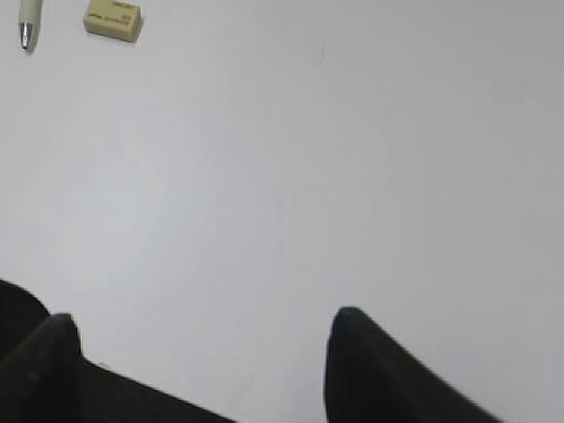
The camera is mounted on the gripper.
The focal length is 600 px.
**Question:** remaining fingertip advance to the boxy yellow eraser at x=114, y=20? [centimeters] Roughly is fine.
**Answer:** roughly 30 centimeters

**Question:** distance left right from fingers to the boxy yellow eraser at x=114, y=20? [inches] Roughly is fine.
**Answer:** 2 inches to the left

